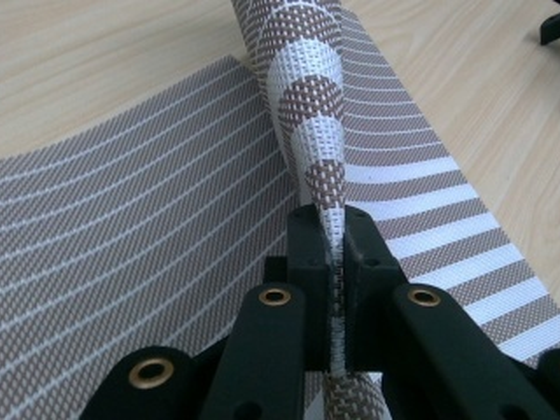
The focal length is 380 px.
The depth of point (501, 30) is 35.9 cm.
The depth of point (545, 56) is 35.1 cm.
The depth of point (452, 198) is 23.8 cm.
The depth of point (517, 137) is 28.3 cm.
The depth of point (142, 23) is 26.5 cm.
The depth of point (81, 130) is 21.2 cm.
